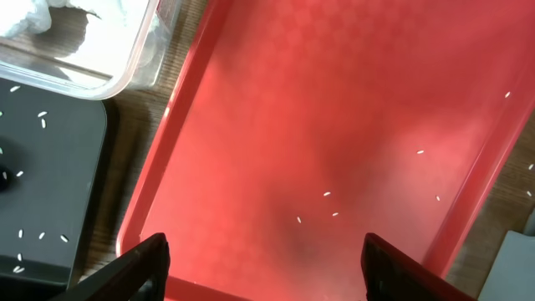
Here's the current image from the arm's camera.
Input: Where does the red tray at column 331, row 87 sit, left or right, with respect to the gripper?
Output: right
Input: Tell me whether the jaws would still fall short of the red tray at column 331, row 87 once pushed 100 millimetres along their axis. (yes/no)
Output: Yes
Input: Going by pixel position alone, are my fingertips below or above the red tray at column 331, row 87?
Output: Below
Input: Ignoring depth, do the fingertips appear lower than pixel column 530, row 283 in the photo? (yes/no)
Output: No
